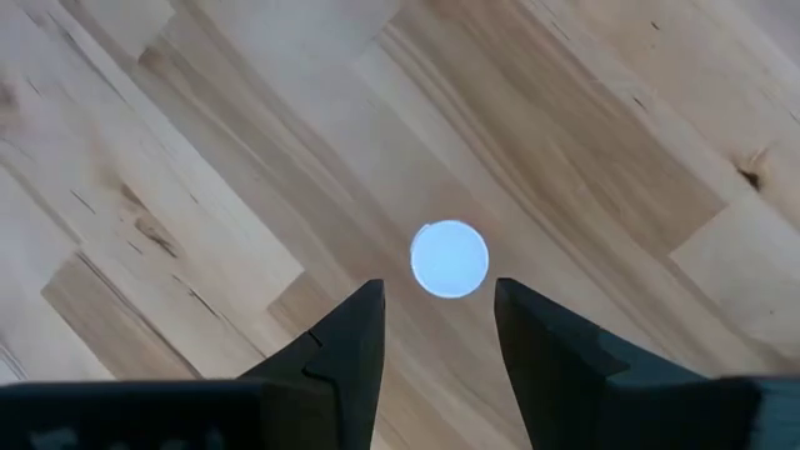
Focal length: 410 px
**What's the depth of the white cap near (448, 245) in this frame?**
13.7 centimetres

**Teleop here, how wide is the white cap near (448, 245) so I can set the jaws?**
2.6 centimetres

